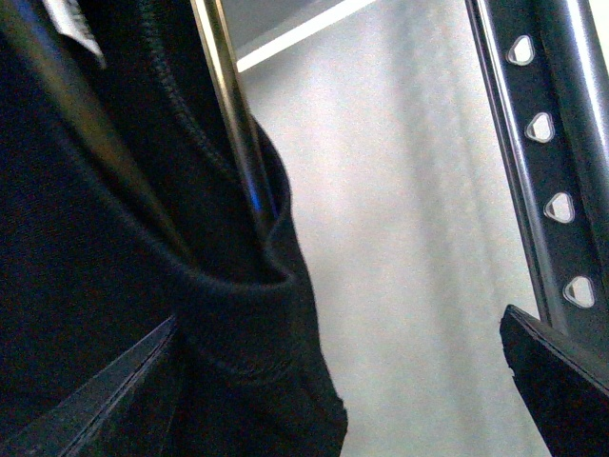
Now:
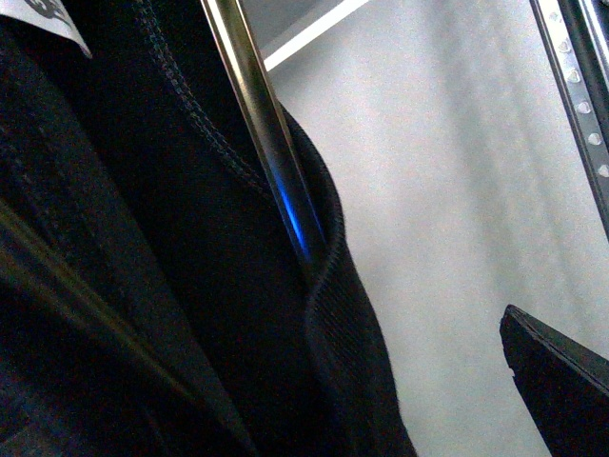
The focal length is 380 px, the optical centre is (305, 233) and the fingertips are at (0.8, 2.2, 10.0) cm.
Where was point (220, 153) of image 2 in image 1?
[199, 146]
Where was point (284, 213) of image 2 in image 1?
[247, 191]
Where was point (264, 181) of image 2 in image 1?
[233, 169]
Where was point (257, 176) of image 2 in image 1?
[228, 165]
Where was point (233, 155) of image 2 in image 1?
[210, 148]
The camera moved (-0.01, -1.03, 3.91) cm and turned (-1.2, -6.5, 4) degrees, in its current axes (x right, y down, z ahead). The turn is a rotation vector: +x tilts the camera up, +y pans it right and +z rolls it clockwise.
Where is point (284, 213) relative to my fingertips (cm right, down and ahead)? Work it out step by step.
Same point in image 1: (247, 191)
Lens distortion: small
With the camera's turn undone = (247, 191) rotated by (1.2, 6.5, -4) degrees = (287, 186)
Shift in y = 186 - 213 = -27 px
Pixels from centre = 186 - 233 = -47 px
Depth = (focal length · move down - pixels from centre · move ahead) / shift = (380 · (-1.03) - (-47) · 3.91) / (-27) = (-391.4 - (-183.77)) / (-27) = -207.63 / (-27) = 7.7 cm
Right of the camera = (x - centre x) · depth / focal length = (284 - 305) · 7.7 / 380 = -0.4 cm
Down from the camera = (y - centre y) · depth / focal length = (213 - 233) · 7.7 / 380 = -0.4 cm
From the fingertips = (right, down, depth) - fingertips = (-0.4, -0.4, 7.7) - (0.8, 2.2, 10.0) = (-1.2, -2.6, -2.3) cm
Would closing now pinch that exact spot? no
